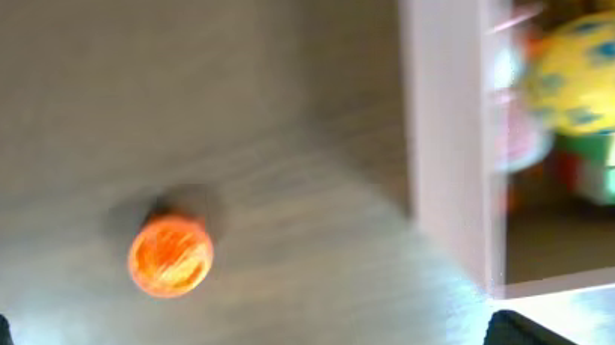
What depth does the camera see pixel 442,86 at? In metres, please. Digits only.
0.275
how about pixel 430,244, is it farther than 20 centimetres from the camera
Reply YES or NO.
YES
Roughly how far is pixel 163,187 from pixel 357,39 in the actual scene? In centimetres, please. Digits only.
15.8
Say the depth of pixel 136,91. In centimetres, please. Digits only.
29.7
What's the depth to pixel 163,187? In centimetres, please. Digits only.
31.8
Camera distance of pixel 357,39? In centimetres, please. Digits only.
31.1
